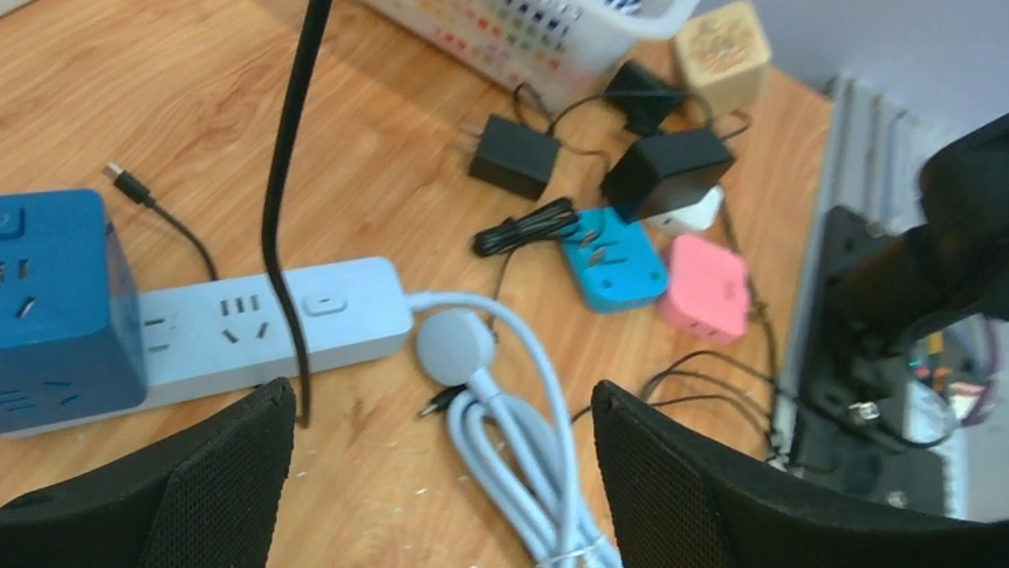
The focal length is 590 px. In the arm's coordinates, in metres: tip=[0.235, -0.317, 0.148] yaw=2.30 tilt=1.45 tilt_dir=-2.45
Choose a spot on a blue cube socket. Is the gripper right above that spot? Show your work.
Blue cube socket: at (6, 327)
Spot straight below the gripper: (363, 515)
Offset right in the image ≈ -0.122 m
Offset up in the image ≈ 0.023 m
Image right, in the arm's axes = (cos(yaw), sin(yaw)) = (cos(2.30), sin(2.30)) = (-0.666, 0.746)
Image up, in the arm's axes = (-sin(yaw), cos(yaw)) = (-0.746, -0.666)
Move = offset right · image right + offset up · image up = -0.122 · (-0.666, 0.746) + 0.023 · (-0.746, -0.666) = (0.064, -0.106) m
Goal = tip + move = (0.235, -0.317) + (0.064, -0.106) = (0.299, -0.423) m
Distance to move = √(0.064² + (-0.106)²) = 0.124 m
Lined up (within 0.02 m)? 0.124 ≥ 0.02, so no
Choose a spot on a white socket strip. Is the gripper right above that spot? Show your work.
White socket strip: at (215, 335)
Spot straight below the gripper: (363, 515)
Offset right in the image ≈ -0.074 m
Offset up in the image ≈ 0.060 m
Image right, in the arm's axes = (cos(yaw), sin(yaw)) = (cos(2.30), sin(2.30)) = (-0.666, 0.746)
Image up, in the arm's axes = (-sin(yaw), cos(yaw)) = (-0.746, -0.666)
Move = offset right · image right + offset up · image up = -0.074 · (-0.666, 0.746) + 0.060 · (-0.746, -0.666) = (0.005, -0.095) m
Goal = tip + move = (0.235, -0.317) + (0.005, -0.095) = (0.240, -0.412) m
Distance to move = √(0.005² + (-0.095)²) = 0.095 m
Lined up (within 0.02 m)? 0.095 ≥ 0.02, so no
